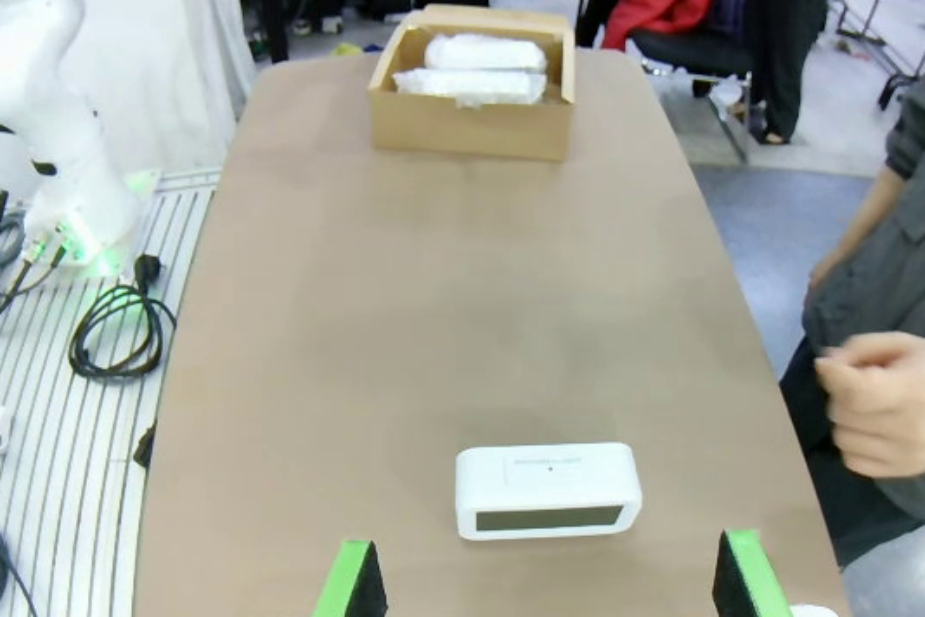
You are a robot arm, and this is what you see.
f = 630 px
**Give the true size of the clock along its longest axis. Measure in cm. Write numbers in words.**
thirteen centimetres

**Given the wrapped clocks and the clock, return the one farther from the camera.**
the wrapped clocks

